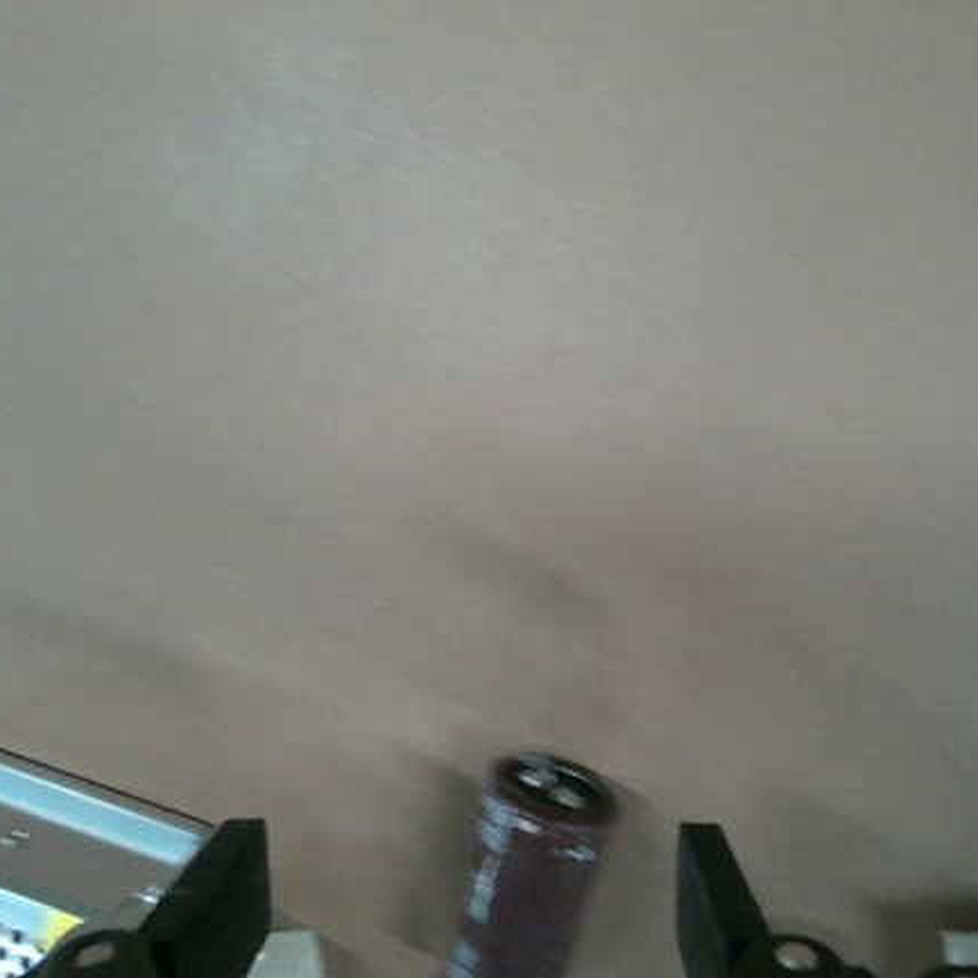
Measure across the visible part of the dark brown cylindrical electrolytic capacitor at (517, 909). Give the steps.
True size ≈ 2.4 cm
Edge pixels: (469, 894), (575, 928)
Size in pixels = √((575 − 469)² + (928 − 894)²) = 111 px
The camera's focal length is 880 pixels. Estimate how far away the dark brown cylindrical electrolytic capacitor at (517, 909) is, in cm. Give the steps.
Depth = focal length × true size / size in pixels = 880 × 2.4 / 111 = 19.0 cm
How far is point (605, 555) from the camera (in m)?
0.195
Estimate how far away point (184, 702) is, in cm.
21.8
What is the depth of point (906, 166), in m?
0.174
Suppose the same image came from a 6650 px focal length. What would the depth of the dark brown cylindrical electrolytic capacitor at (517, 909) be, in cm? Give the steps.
Depth = focal length × true size / size in pixels = 6650 × 2.4 / 111 = 143.8 cm
